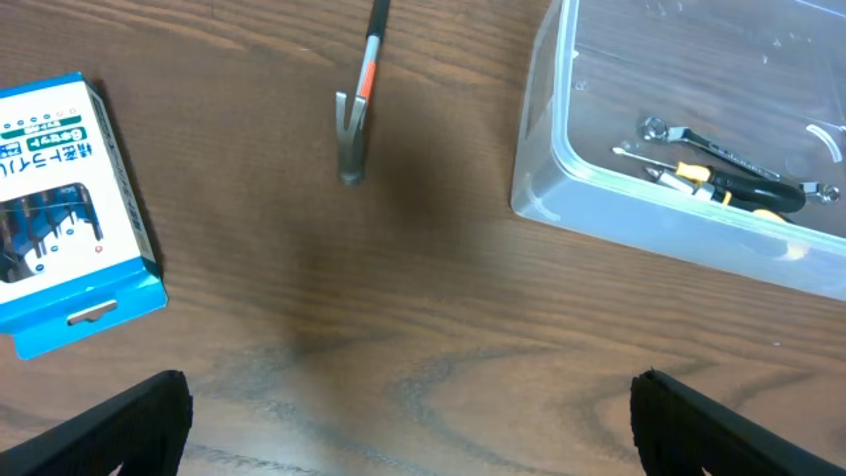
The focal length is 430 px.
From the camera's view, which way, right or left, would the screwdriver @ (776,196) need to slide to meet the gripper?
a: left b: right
a
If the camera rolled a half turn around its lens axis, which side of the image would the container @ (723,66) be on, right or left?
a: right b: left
b
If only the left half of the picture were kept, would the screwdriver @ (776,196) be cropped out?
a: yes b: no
a
